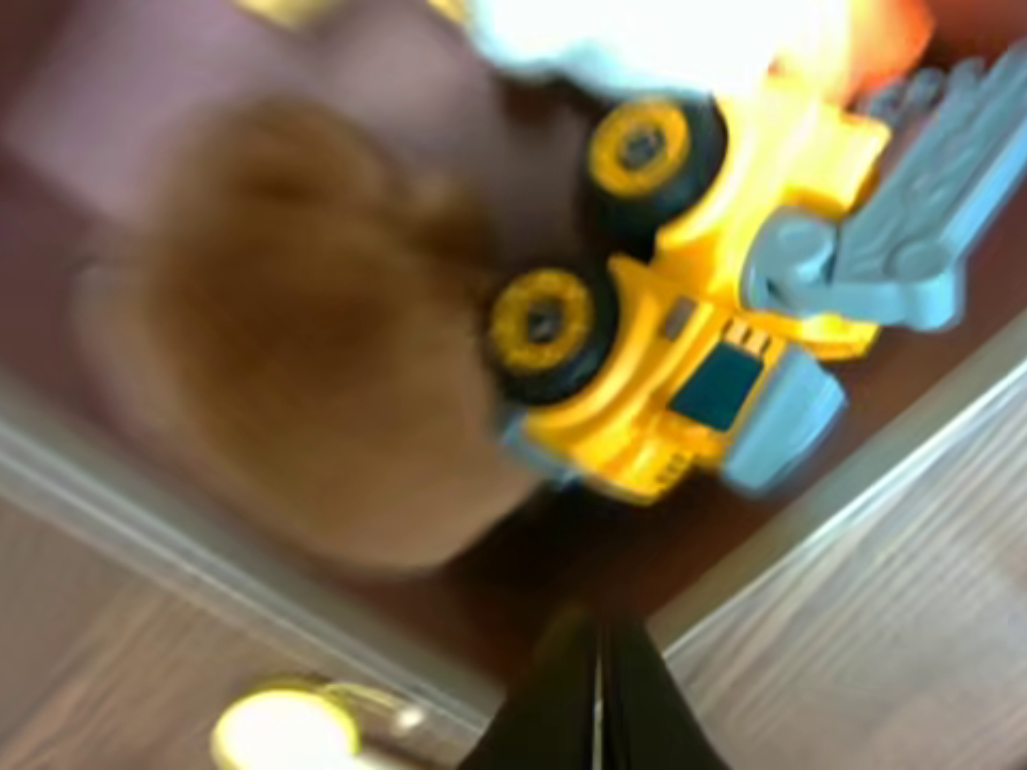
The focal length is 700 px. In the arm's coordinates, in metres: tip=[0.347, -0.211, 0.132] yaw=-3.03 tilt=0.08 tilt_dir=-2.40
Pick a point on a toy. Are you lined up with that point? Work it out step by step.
Toy: at (655, 353)
Spot straight below the gripper: (580, 441)
Gap right in the image ≈ 0.015 m
Gap up in the image ≈ 0.018 m
Image right, in the arm's axes = (cos(yaw), sin(yaw)) = (cos(-3.03), sin(-3.03)) = (-0.994, -0.111)
Image up, in the arm's axes = (-sin(yaw), cos(yaw)) = (0.111, -0.994)
Move = gap right × image right + gap up × image up = 0.015 × (-0.994, -0.111) + 0.018 × (0.111, -0.994) = (-0.013, -0.020) m
Target = tip + move = (0.347, -0.211) + (-0.013, -0.020) = (0.334, -0.231) m
Length of the move = √((-0.013)² + (-0.020)²) = 0.024 m
Lined up (within 0.02 m)? 0.024 ≥ 0.02, so no
